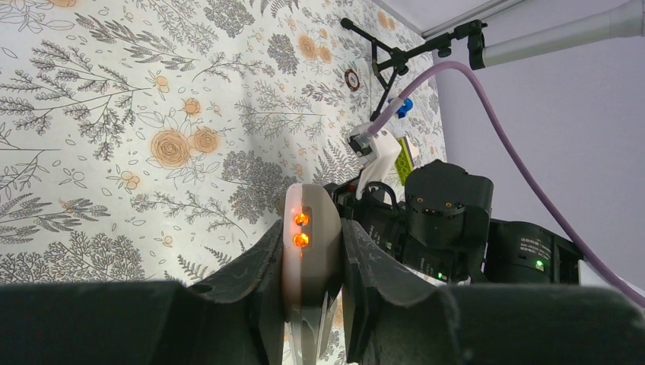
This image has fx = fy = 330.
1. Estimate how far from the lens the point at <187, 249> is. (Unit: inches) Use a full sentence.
From the viewpoint of this photo, the point at <187, 249> is 13.1 in away.
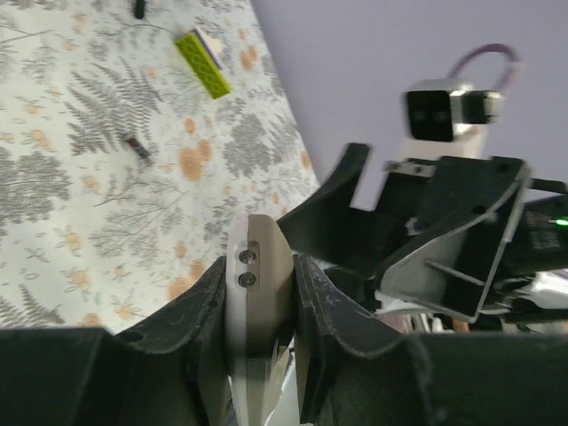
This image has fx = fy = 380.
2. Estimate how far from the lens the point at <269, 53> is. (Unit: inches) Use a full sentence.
From the viewpoint of this photo, the point at <269, 53> is 31.4 in away.
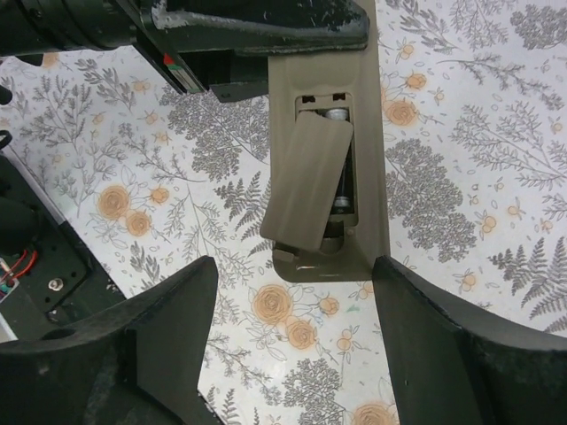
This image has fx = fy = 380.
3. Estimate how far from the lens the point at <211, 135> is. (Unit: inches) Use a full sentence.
From the viewpoint of this photo, the point at <211, 135> is 17.0 in away.
